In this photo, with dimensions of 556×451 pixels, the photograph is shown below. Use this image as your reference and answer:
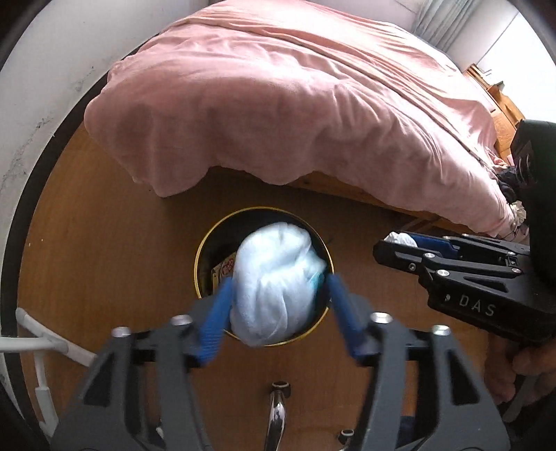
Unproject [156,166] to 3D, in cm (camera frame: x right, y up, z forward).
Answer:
(-20.0, 9.6, 30.0)

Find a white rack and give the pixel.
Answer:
(41, 343)

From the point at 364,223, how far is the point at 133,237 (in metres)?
0.799

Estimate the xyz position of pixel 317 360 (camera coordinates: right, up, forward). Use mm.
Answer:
(113, -405, 537)

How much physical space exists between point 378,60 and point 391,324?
1008 millimetres

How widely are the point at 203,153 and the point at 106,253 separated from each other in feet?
1.538

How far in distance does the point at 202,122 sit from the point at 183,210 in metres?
0.403

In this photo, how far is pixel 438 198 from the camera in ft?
1.451

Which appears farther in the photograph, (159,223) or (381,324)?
(159,223)

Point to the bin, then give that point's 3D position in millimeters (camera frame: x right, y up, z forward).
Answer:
(204,249), at (-126, -41, 346)

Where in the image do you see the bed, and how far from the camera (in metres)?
[278,104], 0.253 metres

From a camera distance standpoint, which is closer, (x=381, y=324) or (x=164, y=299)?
(x=381, y=324)

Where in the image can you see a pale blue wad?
(274, 284)

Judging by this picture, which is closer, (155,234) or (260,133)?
(260,133)

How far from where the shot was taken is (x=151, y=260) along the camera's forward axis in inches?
20.37

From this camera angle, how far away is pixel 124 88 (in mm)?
196

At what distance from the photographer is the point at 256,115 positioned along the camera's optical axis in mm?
262

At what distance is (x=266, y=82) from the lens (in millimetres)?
237

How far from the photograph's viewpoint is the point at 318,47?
17.58 inches

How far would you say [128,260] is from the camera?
0.495m

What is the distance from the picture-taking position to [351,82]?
14.14 inches
